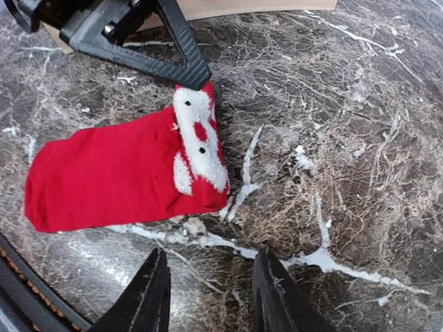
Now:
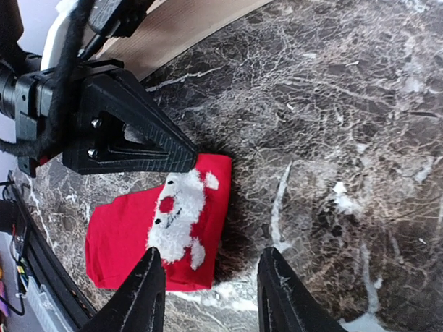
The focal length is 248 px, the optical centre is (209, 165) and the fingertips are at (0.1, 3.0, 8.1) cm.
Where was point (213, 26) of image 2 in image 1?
[211, 12]
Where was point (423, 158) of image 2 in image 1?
[360, 142]
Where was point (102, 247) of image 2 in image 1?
[52, 182]
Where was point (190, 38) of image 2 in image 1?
[191, 13]
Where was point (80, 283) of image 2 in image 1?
[4, 225]
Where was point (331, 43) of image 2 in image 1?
[304, 54]
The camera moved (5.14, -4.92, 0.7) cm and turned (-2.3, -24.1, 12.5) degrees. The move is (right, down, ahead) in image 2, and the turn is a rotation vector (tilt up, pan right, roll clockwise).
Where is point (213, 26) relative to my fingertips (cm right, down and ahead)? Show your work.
In image 1: (211, 12)
Lens distortion: too large to triangulate
Depth by eye ≈ 18.9 cm
Right of the camera ≈ 0.4 cm
Down from the camera ≈ -11.9 cm
From the fingertips = (right, down, depth) − fingertips = (0.4, -11.9, 18.9) − (0.1, 3.0, 8.1) = (0.3, -14.9, 10.8) cm
Would the fingertips close on that exact spot? no
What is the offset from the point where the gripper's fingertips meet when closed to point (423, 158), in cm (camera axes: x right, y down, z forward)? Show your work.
In image 1: (360, 142)
Lens distortion: too large to triangulate
Depth by eye ≈ 9.4 cm
Right of the camera ≈ 11.0 cm
Down from the camera ≈ -0.4 cm
From the fingertips = (right, down, depth) − fingertips = (11.0, -0.4, 9.4) − (0.1, 3.0, 8.1) = (10.9, -3.4, 1.3) cm
Would the fingertips close on that exact spot? no
